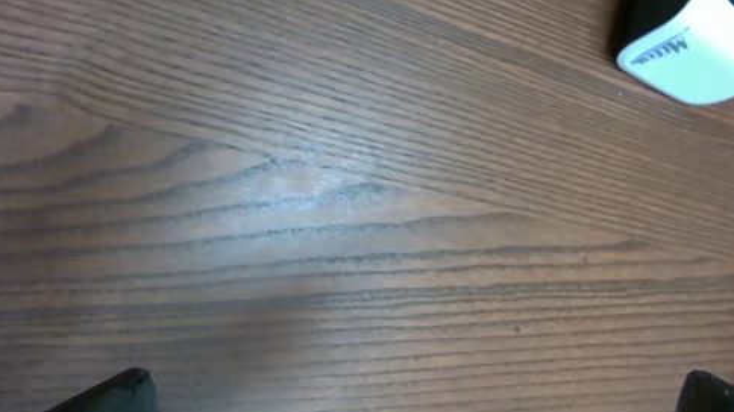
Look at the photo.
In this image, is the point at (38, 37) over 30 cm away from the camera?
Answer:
No
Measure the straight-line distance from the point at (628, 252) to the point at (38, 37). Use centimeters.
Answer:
It comes to 32.5 cm.
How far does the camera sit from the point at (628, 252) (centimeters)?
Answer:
About 30.1 cm from the camera.
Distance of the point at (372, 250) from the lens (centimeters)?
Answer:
That's 24.6 cm.
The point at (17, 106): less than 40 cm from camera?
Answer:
Yes
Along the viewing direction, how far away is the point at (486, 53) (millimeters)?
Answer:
270 mm or so.
